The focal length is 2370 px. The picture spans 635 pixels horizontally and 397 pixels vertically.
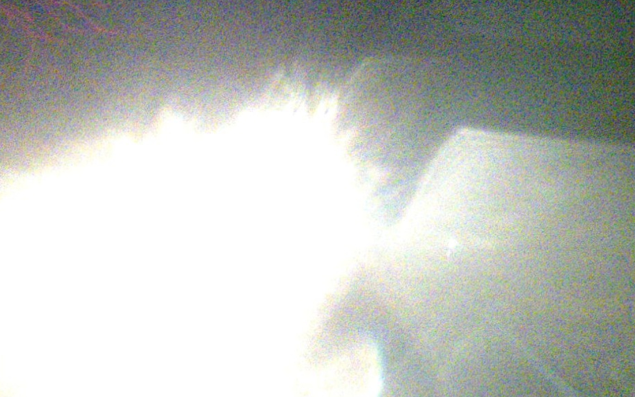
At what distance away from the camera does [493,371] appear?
21.1 meters

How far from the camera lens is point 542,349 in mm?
25074

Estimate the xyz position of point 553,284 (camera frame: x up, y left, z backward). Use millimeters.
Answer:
(-1623, -4505, -45063)

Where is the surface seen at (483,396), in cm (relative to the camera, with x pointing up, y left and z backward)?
(-155, -130, -1858)

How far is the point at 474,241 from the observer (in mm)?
61930

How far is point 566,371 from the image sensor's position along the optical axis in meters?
21.5

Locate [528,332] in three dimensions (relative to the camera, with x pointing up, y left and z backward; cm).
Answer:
(-158, -251, -2800)

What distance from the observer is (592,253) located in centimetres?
5174

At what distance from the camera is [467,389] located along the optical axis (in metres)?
19.0

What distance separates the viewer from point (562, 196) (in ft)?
226

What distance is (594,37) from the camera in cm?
5857

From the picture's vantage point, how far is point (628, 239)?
49831 mm
